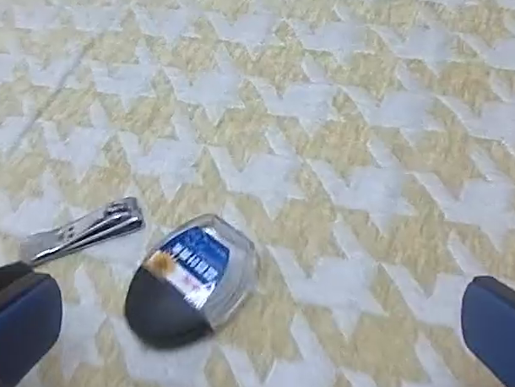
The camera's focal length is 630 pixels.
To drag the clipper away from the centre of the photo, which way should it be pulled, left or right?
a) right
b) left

b

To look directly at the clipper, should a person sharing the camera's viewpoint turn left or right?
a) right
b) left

b

